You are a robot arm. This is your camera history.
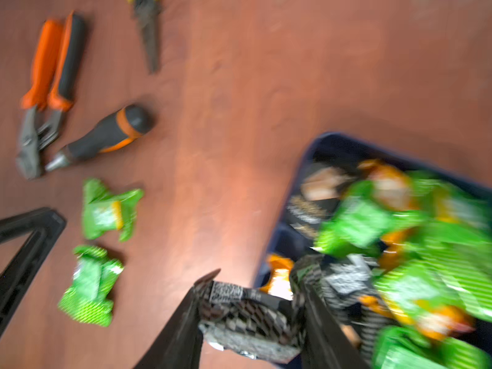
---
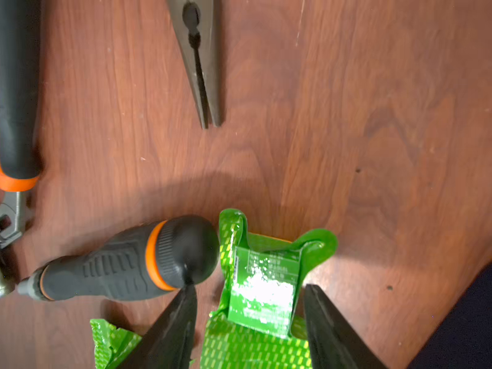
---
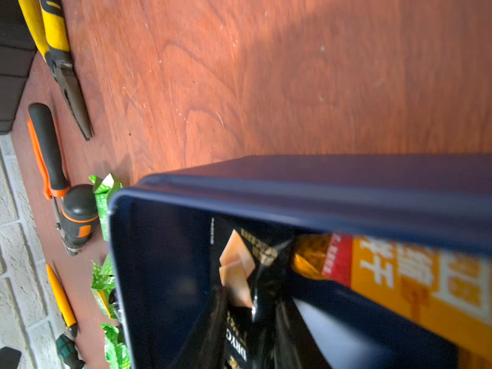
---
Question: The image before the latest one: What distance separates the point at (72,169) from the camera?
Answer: The camera is 0.237 m from the point at (72,169).

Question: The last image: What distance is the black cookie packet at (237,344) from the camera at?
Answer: It's about 0.082 m away.

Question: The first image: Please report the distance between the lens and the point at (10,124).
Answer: The depth is 0.289 m.

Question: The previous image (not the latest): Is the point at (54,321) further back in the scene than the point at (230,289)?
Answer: yes

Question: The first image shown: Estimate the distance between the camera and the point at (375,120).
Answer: 0.209 m or so.

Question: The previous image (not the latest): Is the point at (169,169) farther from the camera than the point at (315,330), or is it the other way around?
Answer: The point at (169,169) is deeper.

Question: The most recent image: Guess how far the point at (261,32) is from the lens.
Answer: Looks like 0.086 m.

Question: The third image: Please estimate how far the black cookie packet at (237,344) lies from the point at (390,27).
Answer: About 0.116 m.

